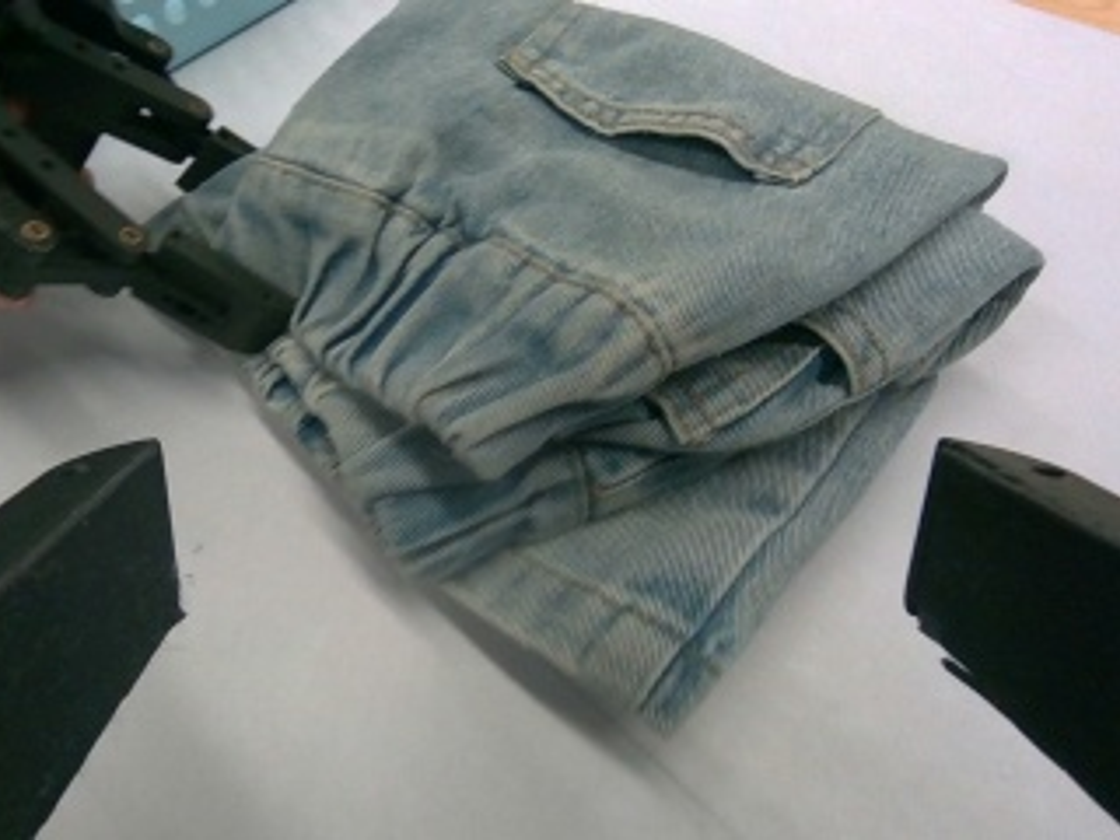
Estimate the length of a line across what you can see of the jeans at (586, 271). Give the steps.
Actual size ~ 16.9 cm
Edge pixels: (334, 68), (858, 489)
Size in pixels = sqrt((858 - 334)**2 + (489 - 68)**2) = 672 px
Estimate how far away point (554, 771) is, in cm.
16.4
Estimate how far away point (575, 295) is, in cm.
15.0
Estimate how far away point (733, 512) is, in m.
0.166
